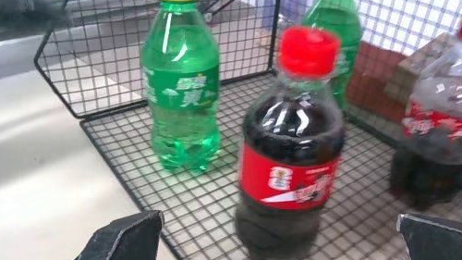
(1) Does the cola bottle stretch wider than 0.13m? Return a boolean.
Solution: False
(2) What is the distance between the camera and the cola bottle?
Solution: Around 0.201m.
